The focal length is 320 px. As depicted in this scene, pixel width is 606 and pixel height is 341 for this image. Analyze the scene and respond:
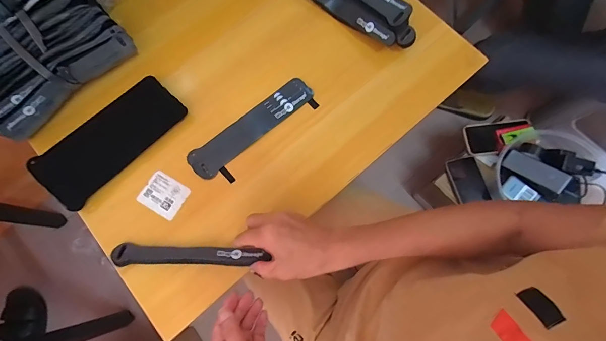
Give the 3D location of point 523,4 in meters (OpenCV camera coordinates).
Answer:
(0.646, -0.487, 0.934)

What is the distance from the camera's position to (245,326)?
0.39 m

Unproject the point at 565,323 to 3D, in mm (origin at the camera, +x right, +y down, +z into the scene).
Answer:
(158, 92, 191)

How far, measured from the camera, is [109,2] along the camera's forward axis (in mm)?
504

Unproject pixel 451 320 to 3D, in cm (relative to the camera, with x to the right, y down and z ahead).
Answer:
(11.9, 12.0, 25.5)

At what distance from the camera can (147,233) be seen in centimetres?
41.4

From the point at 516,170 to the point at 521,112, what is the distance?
32.7 centimetres

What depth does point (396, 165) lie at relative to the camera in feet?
3.08

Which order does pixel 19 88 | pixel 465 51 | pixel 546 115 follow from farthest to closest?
pixel 546 115 → pixel 465 51 → pixel 19 88

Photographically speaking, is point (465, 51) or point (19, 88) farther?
point (465, 51)

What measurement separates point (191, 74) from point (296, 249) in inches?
13.08

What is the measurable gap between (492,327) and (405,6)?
1.396 ft

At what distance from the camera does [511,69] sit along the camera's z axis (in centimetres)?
80.6

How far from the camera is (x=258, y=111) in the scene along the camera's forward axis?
0.47 meters

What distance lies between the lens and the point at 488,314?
0.757ft

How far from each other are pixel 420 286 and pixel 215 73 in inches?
16.23

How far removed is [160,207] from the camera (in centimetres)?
42.9

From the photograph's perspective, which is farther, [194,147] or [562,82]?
[562,82]

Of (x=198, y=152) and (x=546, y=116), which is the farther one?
(x=546, y=116)

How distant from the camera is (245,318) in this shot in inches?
15.29

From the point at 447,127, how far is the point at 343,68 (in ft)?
2.07

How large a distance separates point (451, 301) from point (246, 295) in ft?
0.77

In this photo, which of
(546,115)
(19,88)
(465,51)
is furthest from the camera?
(546,115)
